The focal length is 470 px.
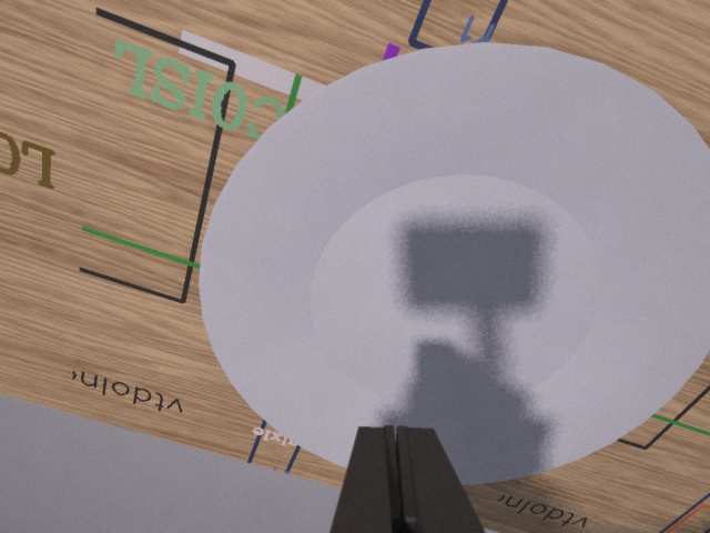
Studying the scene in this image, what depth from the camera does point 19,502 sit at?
6.409 feet

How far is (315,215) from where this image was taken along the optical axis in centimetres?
22.0

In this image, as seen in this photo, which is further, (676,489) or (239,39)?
(676,489)

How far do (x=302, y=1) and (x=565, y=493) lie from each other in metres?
0.34

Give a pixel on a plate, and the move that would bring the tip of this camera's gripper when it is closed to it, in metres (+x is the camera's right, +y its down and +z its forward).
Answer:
[465, 259], offset (0.045, -0.047, 0.119)

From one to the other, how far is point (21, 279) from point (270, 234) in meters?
0.15

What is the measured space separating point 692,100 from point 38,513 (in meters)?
2.57

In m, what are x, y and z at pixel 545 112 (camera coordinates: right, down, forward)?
(0.075, -0.061, 0.187)

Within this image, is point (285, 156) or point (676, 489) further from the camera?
point (676, 489)

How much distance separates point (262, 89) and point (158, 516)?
7.247 feet

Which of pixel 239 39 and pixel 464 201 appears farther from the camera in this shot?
pixel 464 201

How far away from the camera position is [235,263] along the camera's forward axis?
0.23m

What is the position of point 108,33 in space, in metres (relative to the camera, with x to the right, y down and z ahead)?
(-0.101, -0.095, 0.193)

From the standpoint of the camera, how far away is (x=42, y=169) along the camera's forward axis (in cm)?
22.5

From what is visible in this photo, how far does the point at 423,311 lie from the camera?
25.0 cm

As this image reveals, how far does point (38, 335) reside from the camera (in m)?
0.28

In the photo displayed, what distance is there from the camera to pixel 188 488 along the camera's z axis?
1836 mm

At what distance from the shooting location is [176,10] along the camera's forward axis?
18.7 centimetres
